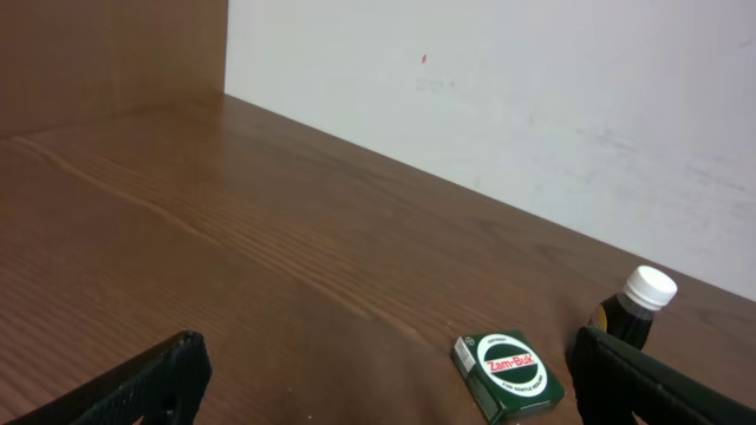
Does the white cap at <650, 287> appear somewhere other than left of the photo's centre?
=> Yes
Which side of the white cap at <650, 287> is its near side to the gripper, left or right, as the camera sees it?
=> Left
